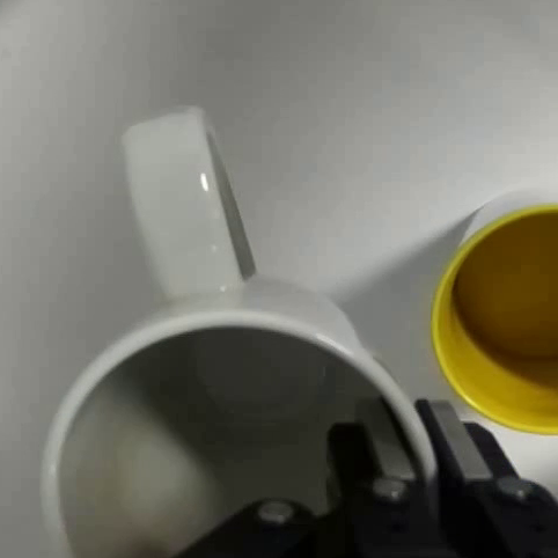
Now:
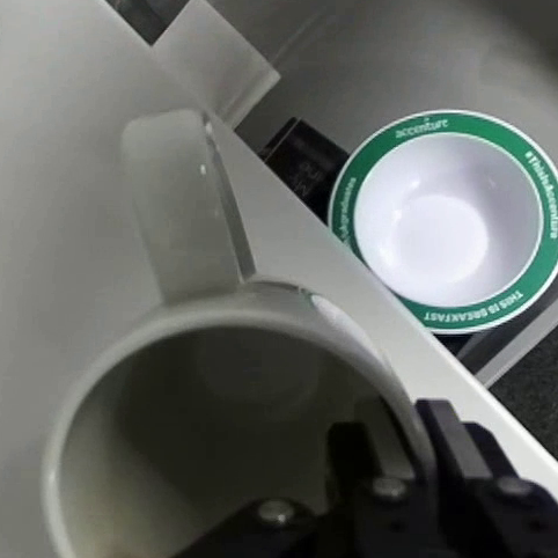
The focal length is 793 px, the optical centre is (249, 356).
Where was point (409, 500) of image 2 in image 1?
on the gripper
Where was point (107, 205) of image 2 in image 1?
[364, 8]
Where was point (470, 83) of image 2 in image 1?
out of view
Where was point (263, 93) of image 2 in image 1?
out of view
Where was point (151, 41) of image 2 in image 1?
out of view
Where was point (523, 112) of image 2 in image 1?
out of view
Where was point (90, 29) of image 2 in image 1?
out of view
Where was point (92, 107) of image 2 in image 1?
out of view
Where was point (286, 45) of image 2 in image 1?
out of view
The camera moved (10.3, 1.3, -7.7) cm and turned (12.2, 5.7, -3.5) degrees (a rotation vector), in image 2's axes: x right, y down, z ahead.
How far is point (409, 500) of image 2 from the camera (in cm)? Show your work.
Match in image 1: it moves with the camera, so can't triangulate
Estimated depth ≈ 12.0 cm
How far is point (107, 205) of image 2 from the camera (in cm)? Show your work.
Match in image 1: (364, 8)
Lens distortion: small
Without the rotation = (364, 8) rotated by (-12.2, -5.7, 3.5) degrees = (294, 202)
Parallax in x = 294 - 107 = 187 px
Pixels from centre = 294 - 249 = 45 px
Depth = (focal length * move right - pixels from centre * move ahead) / parallax = (793 * 10.3 - 45 * (-7.7)) / 187 = (8167.9 - (-346.5)) / 187 = 8514.4 / 187 = 45.5 cm
